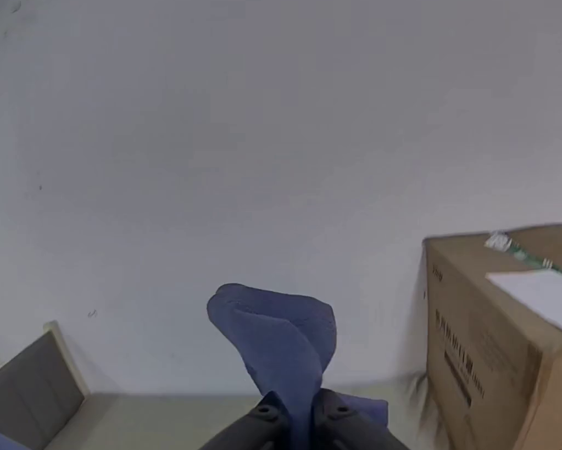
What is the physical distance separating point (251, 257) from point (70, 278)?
2.552 feet

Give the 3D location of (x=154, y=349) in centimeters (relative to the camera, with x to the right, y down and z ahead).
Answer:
(-49.9, 46.6, 107.9)

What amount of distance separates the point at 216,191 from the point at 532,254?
0.92m

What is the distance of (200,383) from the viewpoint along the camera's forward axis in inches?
42.56

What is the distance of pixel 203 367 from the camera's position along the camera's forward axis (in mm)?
1065

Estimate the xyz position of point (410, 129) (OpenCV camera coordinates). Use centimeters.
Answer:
(36.8, -28.6, 83.4)

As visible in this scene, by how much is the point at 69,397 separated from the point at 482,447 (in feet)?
5.04

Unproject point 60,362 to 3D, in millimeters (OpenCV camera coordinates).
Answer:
(-992, 567, 1066)

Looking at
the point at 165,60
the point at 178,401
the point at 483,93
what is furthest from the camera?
the point at 178,401

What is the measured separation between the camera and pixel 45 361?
39.04 inches

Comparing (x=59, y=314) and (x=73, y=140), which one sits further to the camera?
(x=59, y=314)

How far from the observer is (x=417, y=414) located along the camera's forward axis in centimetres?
77.6

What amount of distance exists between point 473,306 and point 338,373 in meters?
0.61

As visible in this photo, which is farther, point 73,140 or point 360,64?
point 73,140

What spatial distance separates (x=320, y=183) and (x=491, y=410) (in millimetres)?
724

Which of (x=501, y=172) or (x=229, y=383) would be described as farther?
(x=229, y=383)

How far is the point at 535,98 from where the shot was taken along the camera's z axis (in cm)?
74.4

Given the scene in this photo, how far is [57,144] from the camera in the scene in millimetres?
969

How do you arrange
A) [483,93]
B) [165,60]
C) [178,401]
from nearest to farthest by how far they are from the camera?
[483,93], [165,60], [178,401]

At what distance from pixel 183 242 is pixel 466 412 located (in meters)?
0.95

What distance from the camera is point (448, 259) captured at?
71.8 cm

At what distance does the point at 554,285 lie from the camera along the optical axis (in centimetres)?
45.5

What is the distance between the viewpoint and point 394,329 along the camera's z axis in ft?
3.13
